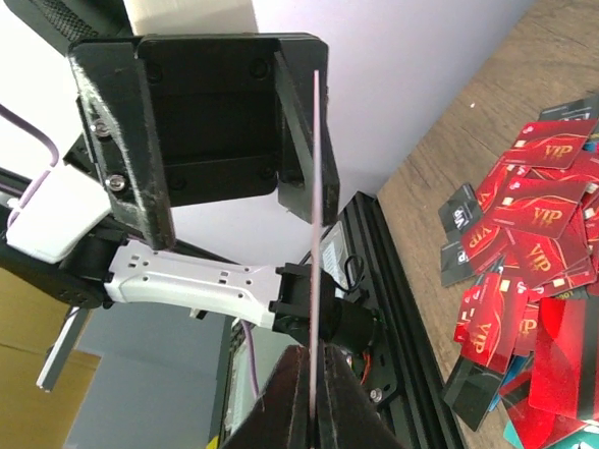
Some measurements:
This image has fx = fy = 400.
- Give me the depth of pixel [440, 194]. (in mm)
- 525 mm.
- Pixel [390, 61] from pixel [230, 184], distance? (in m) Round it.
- 0.53 m.
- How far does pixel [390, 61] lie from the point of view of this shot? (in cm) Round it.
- 62 cm.
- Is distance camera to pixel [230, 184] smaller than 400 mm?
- Yes.
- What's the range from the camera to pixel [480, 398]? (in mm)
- 351 mm.
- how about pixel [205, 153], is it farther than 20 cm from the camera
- No.
